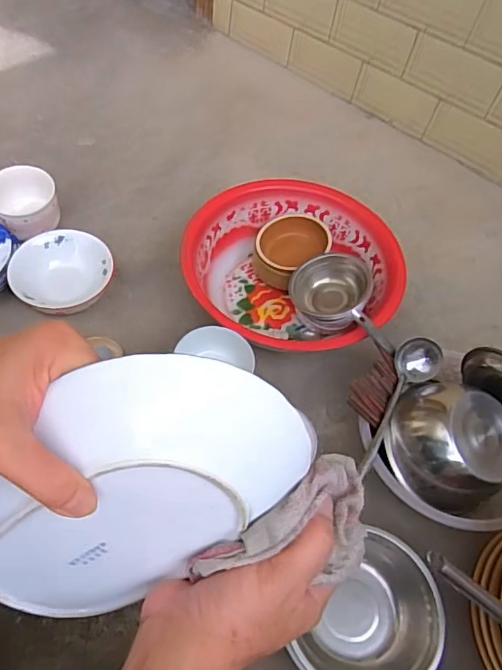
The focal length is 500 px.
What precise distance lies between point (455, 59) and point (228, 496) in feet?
3.955

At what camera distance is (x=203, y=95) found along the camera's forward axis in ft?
4.191

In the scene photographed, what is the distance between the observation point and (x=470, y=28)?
1116 millimetres

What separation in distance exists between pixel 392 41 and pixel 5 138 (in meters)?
0.913

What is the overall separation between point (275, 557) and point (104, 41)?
4.896 feet

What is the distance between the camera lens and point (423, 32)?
1.169m

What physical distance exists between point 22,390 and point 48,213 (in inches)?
31.04

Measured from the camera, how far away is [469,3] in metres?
1.091

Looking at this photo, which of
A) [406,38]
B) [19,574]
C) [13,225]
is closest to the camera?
[19,574]

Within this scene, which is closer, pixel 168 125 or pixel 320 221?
pixel 320 221

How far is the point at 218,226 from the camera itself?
3.092 ft

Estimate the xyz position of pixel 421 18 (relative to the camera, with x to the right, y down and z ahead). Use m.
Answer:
(0.354, -0.673, 1.156)

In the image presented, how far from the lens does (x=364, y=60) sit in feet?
4.193

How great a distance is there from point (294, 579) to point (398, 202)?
0.972 metres

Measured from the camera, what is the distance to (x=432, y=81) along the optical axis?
1219mm

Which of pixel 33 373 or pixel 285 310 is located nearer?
pixel 33 373

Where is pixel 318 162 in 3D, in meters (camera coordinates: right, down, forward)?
(0.144, -0.388, 1.184)

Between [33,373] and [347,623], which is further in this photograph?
[347,623]

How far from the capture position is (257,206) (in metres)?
0.983

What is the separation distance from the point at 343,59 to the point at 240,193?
578 millimetres

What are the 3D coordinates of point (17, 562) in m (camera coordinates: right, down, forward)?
(-0.143, 0.139, 0.286)

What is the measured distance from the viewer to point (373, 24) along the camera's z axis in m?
1.225

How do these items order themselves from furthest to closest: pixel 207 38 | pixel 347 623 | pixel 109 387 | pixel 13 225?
pixel 207 38, pixel 13 225, pixel 347 623, pixel 109 387
